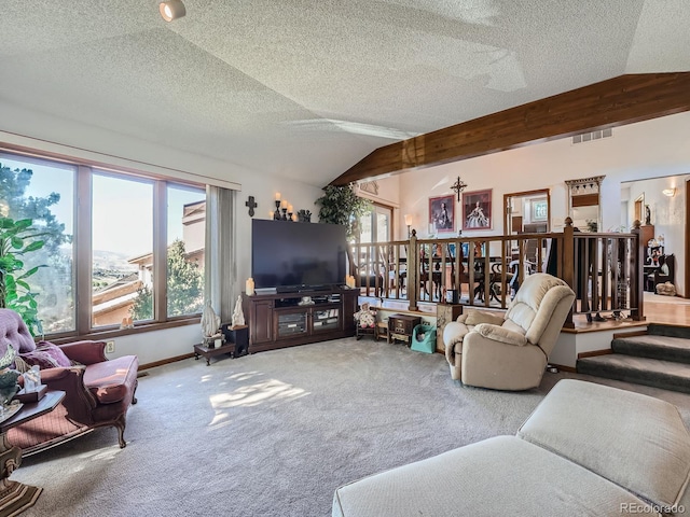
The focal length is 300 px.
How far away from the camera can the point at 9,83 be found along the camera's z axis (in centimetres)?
247

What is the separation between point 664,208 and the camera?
243 inches

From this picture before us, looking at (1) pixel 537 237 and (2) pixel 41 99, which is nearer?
(2) pixel 41 99

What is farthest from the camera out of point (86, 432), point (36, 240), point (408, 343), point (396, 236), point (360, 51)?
point (396, 236)

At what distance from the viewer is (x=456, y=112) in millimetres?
3568

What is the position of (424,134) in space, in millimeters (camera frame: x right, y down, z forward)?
(1109, -1742, 4246)

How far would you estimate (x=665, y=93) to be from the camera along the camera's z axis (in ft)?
9.02

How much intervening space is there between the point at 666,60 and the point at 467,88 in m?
1.57

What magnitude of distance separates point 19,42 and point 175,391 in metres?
2.97

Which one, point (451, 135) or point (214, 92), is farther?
point (451, 135)

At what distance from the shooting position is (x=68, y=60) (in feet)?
7.72

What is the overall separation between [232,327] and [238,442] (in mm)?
2026

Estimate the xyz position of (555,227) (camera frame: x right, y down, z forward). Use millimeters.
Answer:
(4112, -599, 5922)

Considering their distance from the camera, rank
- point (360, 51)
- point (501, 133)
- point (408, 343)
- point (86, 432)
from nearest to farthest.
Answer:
point (86, 432)
point (360, 51)
point (501, 133)
point (408, 343)

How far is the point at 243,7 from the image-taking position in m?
1.99

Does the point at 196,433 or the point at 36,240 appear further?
the point at 36,240

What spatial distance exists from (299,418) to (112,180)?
130 inches

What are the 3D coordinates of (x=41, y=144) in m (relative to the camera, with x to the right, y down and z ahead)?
(-2.77, -1.04, 2.77)

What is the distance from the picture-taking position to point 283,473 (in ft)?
5.79

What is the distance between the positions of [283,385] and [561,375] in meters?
2.95

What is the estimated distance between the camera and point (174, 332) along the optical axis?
3.81 meters

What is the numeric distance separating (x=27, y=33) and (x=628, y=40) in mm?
4376

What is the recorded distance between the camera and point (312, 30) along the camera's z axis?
7.28ft
